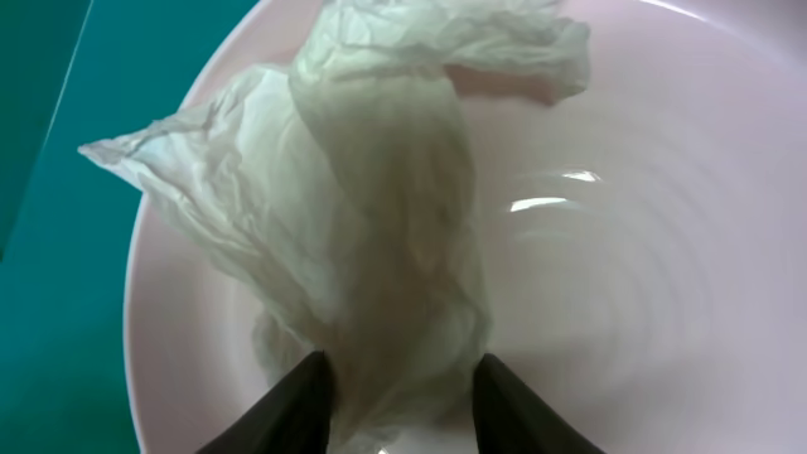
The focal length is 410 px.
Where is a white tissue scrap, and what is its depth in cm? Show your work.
Position in the image: (377, 189)
Edge pixels: (255, 288), (578, 23)
Apparent span = sqrt((578 - 255)^2 + (288 - 23)^2) = 418 px
True span: about 9.0 cm
Distance = focal length * true span / apparent span = 410 * 9.0 / 418 = 8.8 cm
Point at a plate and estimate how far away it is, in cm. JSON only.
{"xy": [631, 252], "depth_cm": 9.5}
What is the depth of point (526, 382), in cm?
9.9
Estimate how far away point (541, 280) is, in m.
0.10
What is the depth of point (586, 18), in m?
0.09
